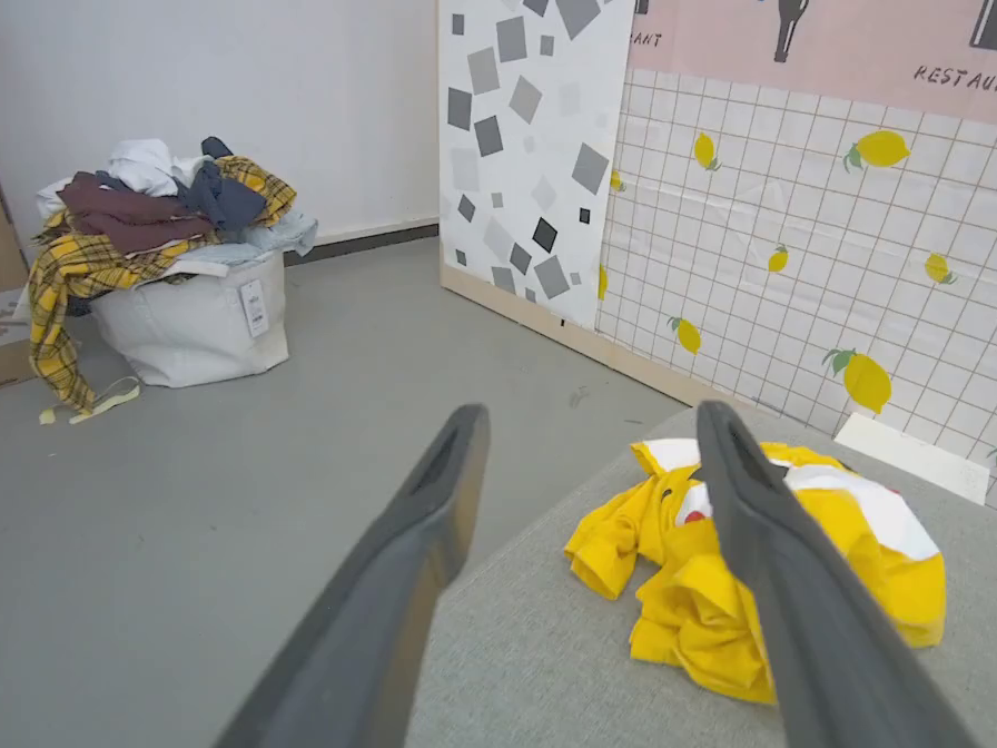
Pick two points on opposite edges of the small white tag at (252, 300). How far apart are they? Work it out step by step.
Physical size ≈ 10.7 cm
Edge pixels: (248, 282), (261, 334)
Size in the image = √((261 - 248)² + (334 - 282)²) = 54 px
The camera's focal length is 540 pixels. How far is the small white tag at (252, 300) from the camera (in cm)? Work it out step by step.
Distance = focal length · physical size / size in the image = 540 · 10.7 / 54 = 107.0 cm
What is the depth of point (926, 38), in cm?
71.1
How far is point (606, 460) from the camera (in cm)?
102.0
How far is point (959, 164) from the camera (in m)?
0.737
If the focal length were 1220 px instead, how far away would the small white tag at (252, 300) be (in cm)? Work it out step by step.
Distance = focal length · physical size / size in the image = 1220 · 10.7 / 54 = 241.7 cm
